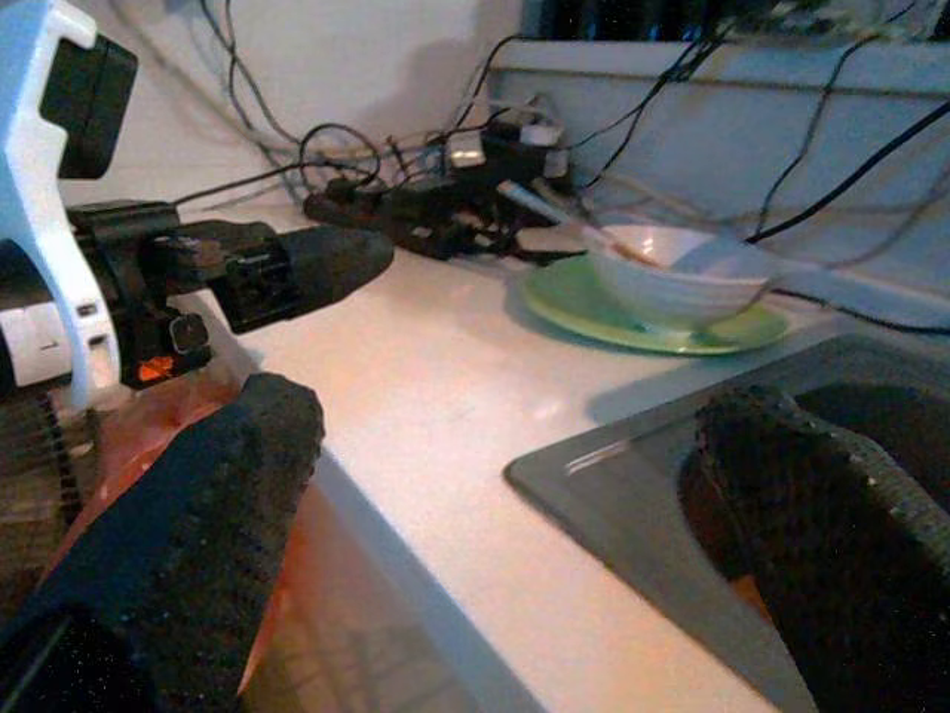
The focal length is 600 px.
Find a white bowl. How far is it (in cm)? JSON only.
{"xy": [680, 303], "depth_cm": 44.0}
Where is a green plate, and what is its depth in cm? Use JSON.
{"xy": [566, 293], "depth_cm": 54.2}
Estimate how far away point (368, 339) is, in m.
0.45
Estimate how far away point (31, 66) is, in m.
0.16
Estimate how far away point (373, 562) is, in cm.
28.3
